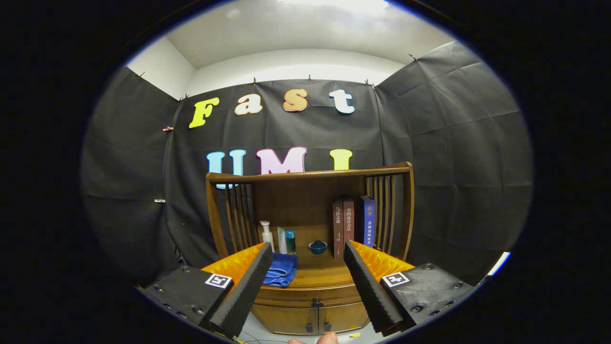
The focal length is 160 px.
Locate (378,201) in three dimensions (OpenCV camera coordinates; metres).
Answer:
(0.273, 0.104, 0.570)

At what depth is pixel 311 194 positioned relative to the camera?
696 mm

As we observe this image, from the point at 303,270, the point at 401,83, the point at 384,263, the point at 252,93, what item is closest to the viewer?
the point at 384,263

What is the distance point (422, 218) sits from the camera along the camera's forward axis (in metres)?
0.775

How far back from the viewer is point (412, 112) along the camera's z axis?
2.641 feet

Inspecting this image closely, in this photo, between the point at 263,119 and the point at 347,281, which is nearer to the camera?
the point at 347,281

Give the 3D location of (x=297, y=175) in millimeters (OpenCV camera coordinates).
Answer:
(-27, -7, 360)

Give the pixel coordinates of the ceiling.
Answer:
(305, 33)

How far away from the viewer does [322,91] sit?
1.064 metres

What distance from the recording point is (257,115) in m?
1.011

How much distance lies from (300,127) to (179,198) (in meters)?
1.133

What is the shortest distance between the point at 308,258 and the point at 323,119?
99.3 cm

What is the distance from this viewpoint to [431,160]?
0.726m

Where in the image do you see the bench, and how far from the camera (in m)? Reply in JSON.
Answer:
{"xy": [320, 276], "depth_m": 0.419}

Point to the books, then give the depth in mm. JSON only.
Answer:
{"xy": [349, 220], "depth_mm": 534}

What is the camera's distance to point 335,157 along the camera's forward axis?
3.409ft

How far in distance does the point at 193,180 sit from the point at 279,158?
0.700 metres

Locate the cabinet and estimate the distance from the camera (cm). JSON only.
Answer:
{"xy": [310, 239], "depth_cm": 68.5}

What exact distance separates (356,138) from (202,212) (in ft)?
4.248

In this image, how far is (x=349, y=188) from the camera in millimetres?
698

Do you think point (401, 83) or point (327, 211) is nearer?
point (327, 211)
